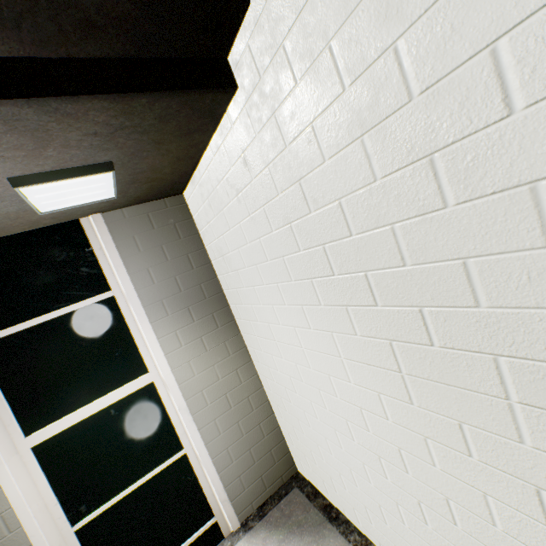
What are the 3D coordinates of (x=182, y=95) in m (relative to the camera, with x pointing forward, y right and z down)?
(1.34, -0.44, -0.87)

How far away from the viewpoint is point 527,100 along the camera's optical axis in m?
0.62

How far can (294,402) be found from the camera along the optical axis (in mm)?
2461

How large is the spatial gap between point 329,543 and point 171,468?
5.17ft

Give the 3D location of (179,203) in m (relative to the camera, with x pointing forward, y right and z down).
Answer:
(2.82, -0.96, -0.72)

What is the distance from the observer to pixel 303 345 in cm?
192

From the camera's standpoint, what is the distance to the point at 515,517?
3.41 feet

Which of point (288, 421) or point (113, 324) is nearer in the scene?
point (113, 324)

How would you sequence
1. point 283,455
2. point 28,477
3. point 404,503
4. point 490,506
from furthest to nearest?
point 283,455, point 28,477, point 404,503, point 490,506

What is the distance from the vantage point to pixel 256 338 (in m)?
2.66

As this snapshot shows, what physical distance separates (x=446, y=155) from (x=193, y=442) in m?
3.00

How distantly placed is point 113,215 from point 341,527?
3460 mm

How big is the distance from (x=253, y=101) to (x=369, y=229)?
90cm

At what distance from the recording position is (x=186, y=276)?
109 inches

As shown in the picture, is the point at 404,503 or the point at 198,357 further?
the point at 198,357

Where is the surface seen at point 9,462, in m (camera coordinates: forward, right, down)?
(2.05, -1.98, 1.43)

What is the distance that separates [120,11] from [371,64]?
0.92 m

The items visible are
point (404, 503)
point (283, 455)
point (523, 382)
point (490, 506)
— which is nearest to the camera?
point (523, 382)

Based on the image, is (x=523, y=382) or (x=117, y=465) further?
(x=117, y=465)

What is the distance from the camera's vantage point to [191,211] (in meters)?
2.84

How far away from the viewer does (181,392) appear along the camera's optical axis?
2635 millimetres

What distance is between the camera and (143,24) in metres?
1.07

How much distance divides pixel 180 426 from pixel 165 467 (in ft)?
1.30
